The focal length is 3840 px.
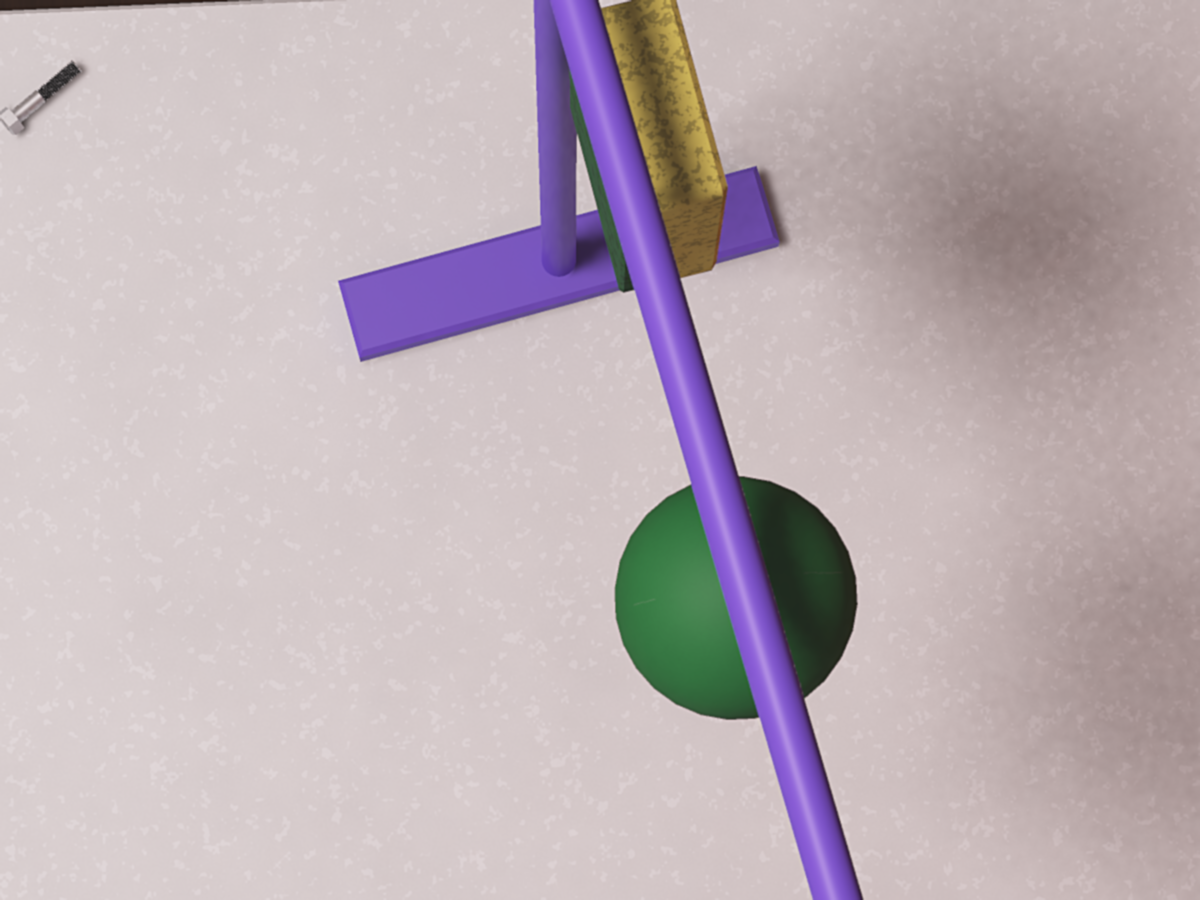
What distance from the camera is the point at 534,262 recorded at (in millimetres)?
1406

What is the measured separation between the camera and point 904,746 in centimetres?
138.7

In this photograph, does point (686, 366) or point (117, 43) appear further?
point (117, 43)

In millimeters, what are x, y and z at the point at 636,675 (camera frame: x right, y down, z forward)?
(13, 82, 1391)

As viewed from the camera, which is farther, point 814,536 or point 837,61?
point 837,61

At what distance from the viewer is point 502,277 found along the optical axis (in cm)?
140.5

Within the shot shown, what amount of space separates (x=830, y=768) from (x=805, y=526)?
0.367m

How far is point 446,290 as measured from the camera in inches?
55.26

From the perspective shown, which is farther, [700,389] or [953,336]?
[953,336]

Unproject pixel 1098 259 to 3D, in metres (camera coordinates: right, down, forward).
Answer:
(0.184, -0.070, 1.420)

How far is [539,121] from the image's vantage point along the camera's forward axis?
1.204 m

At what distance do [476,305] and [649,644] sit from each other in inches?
15.38

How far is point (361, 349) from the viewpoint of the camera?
1400 millimetres

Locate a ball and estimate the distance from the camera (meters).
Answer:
[693, 608], 1.020 meters

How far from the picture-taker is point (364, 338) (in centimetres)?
140.0

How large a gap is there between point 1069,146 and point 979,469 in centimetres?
12.7

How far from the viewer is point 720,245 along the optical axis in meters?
1.407

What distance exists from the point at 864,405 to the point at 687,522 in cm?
38.9
